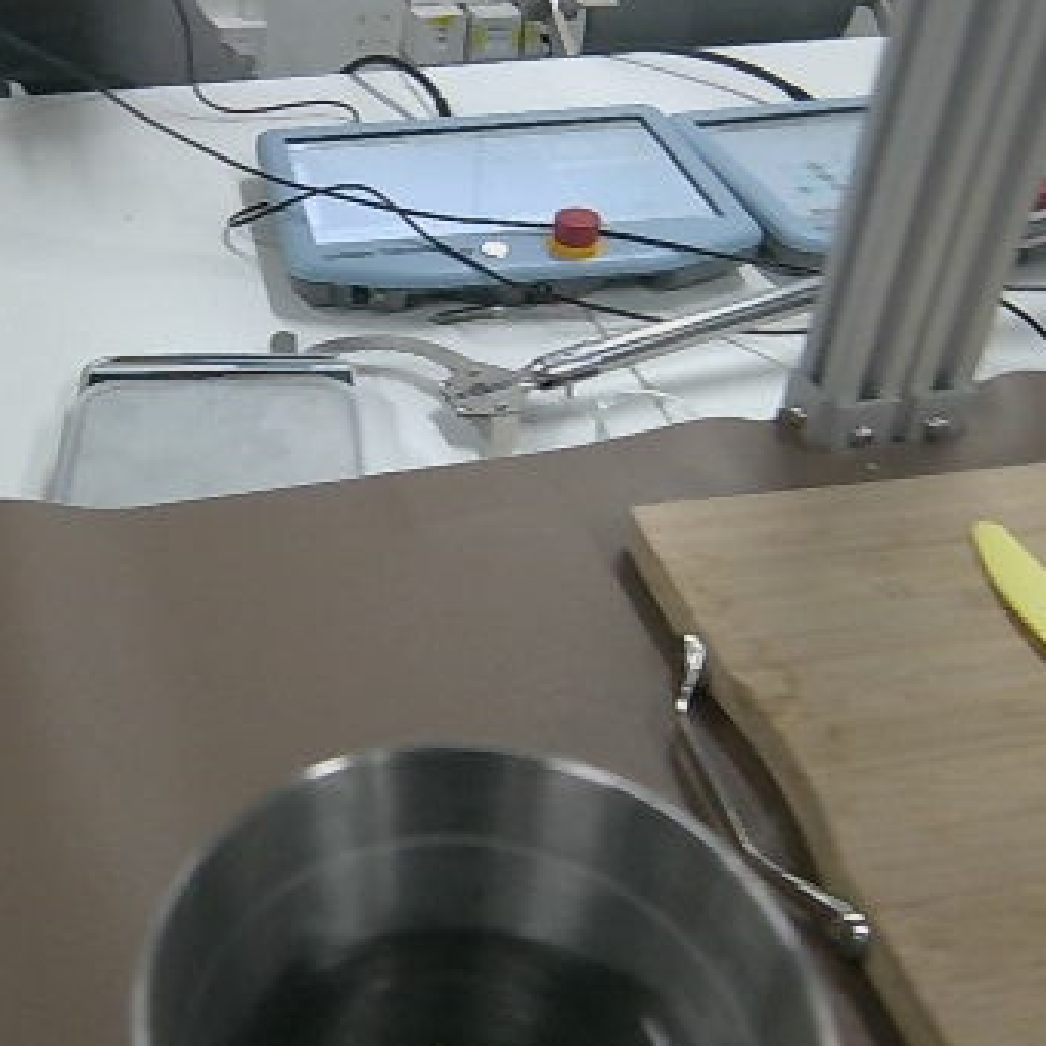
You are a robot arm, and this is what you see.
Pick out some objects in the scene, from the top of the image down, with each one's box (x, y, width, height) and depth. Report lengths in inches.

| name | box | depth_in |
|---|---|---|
| blue tablet device | [258, 107, 503, 203] | 35.2 |
| silver metal tray | [49, 353, 313, 153] | 27.0 |
| silver metal handle | [675, 635, 199, 325] | 14.6 |

